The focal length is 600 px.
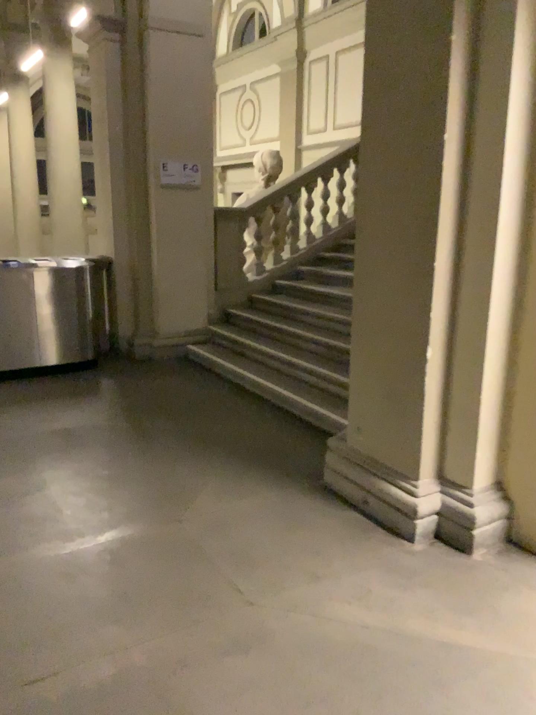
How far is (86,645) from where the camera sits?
2051mm

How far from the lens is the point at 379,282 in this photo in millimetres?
2893

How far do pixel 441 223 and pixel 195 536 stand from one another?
1780 mm

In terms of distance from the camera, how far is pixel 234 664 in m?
1.98

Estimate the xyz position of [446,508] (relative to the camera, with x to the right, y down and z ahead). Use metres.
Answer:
(0.82, 0.72, 2.71)

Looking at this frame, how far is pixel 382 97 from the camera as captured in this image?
2.74 metres

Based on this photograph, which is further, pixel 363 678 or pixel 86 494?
pixel 86 494

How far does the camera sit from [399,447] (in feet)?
9.51

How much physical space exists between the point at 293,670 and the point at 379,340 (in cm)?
155

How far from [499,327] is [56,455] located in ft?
8.64

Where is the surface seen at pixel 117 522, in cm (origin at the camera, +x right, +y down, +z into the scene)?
(-72, 83, 288)

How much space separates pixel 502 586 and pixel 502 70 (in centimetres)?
206

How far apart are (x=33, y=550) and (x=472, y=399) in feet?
6.78

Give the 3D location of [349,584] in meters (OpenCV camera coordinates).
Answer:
(0.33, 0.95, 2.42)

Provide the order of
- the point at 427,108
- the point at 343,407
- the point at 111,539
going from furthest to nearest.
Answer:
1. the point at 343,407
2. the point at 111,539
3. the point at 427,108

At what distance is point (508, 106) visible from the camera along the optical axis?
2.37 m

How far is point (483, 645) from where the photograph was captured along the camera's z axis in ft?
6.84

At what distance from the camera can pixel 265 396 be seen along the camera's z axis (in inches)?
183

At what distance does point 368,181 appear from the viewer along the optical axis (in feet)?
9.32

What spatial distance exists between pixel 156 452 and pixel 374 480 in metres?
1.44

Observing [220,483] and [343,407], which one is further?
[343,407]

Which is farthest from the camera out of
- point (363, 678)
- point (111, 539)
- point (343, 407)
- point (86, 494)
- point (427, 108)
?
point (343, 407)

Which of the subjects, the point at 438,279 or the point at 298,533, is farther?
the point at 298,533
